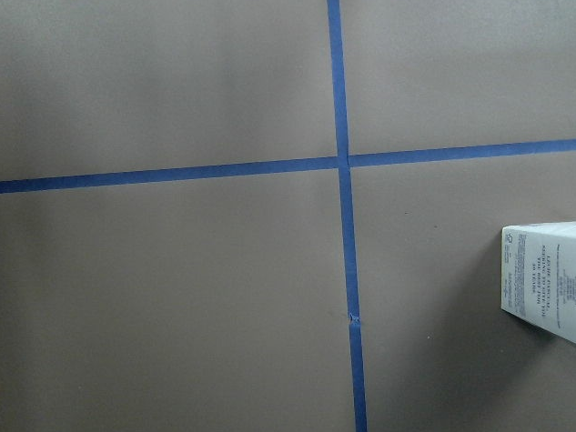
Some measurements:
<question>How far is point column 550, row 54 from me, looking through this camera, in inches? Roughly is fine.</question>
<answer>14 inches</answer>
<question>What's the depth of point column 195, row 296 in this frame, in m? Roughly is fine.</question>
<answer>0.35 meters</answer>
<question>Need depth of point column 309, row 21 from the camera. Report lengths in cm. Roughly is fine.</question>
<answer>34 centimeters</answer>
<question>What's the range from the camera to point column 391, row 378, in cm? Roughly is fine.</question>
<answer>36 centimeters</answer>
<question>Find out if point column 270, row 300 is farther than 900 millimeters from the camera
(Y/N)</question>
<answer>N</answer>
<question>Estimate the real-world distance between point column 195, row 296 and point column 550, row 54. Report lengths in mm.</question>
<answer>355 millimeters</answer>
